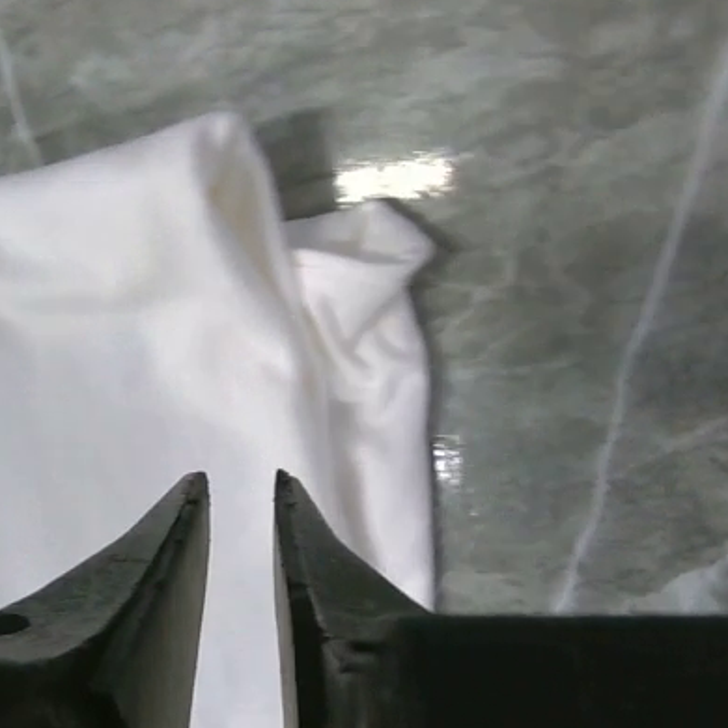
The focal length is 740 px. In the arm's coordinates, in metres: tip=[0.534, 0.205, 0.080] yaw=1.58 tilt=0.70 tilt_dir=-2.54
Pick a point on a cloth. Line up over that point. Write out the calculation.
Cloth: at (140, 350)
Where the gripper would land: (330, 417)
Error right in the picture ≈ -0.052 m
Error up in the picture ≈ 0.015 m
Picture right, in the arm's axes = (cos(yaw), sin(yaw)) = (cos(1.58), sin(1.58)) = (-0.009, 1.000)
Picture up, in the arm's axes = (-sin(yaw), cos(yaw)) = (-1.000, -0.009)
Move = error right × picture right + error up × picture up = -0.052 × (-0.009, 1.000) + 0.015 × (-1.000, -0.009) = (-0.015, -0.052) m
New position = tip + move = (0.534, 0.205) + (-0.015, -0.052) = (0.519, 0.153) m
Distance to move = √((-0.015)² + (-0.052)²) = 0.054 m
Lined up before moving (within 0.02 m)? 0.054 ≥ 0.02, so no
